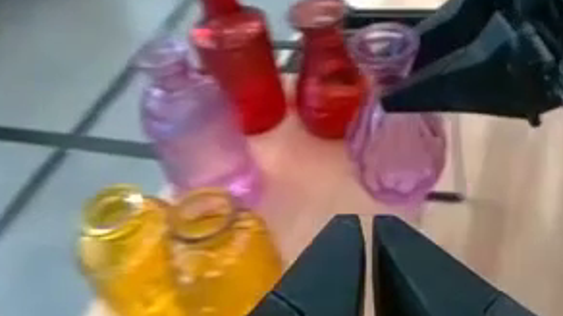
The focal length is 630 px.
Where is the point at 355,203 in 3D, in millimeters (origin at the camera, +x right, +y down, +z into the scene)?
(52, 31, 430)

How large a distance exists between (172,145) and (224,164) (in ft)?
0.124

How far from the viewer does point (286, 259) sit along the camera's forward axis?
41.0 centimetres

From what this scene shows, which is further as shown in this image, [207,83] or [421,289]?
[207,83]

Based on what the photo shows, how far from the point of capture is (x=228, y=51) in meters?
0.457

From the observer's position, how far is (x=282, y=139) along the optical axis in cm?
49.4

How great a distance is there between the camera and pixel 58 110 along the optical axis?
8.086ft

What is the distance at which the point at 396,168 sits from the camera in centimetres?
36.4

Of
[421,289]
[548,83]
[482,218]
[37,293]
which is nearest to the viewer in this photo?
[421,289]

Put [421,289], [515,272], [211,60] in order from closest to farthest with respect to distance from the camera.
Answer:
1. [421,289]
2. [211,60]
3. [515,272]

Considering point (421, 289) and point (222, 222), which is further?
point (222, 222)

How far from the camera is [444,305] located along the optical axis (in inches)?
2.81

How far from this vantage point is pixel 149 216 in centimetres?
34.6

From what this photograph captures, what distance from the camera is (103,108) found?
2395 mm

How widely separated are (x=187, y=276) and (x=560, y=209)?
1.289ft

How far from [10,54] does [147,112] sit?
2.764m

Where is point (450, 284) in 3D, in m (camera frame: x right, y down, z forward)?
(0.021, 0.016, 0.077)

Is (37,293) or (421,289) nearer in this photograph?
(421,289)

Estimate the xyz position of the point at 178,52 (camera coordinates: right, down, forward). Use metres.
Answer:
(-0.062, -0.064, 0.383)

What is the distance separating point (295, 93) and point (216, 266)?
206 mm

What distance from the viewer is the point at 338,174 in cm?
45.4

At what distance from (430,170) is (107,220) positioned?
186 mm

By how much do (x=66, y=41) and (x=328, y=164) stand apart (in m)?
2.652
